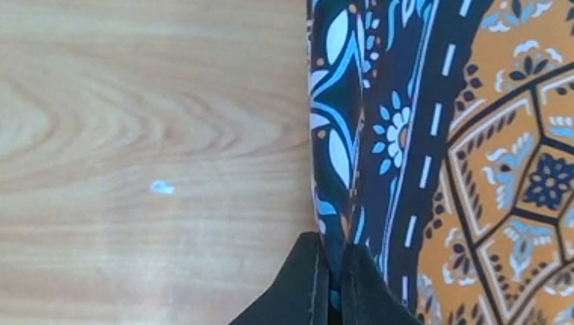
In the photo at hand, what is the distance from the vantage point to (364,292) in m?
0.107

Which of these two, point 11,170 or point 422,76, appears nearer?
point 422,76

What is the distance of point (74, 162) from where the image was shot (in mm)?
261

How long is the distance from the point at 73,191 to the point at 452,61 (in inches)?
6.09

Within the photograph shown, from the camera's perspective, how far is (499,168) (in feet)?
0.799

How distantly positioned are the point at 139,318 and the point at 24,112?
9.2 cm

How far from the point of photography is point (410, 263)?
0.770ft

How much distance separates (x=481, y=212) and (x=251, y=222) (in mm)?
90

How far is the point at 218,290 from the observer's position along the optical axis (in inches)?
10.38

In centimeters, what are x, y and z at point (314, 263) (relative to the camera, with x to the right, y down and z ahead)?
(0.5, 1.9, 12.4)

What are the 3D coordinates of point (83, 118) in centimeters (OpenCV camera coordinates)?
(-7.8, -1.7, 26.0)

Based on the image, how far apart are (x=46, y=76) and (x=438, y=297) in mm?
172

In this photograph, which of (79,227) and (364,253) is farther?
(79,227)

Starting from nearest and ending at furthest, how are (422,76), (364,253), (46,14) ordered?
1. (364,253)
2. (422,76)
3. (46,14)

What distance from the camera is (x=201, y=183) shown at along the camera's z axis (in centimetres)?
26.1

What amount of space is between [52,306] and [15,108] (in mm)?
79

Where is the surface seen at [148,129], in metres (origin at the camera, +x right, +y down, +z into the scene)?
(-0.053, -0.013, 0.260)

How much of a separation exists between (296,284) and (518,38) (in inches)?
6.72

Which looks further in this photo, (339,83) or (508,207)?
(508,207)

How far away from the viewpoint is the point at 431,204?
0.785 feet

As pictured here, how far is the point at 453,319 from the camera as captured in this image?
24.2cm

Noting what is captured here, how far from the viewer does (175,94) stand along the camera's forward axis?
0.259m

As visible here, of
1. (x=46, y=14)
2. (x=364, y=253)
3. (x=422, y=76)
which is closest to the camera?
(x=364, y=253)
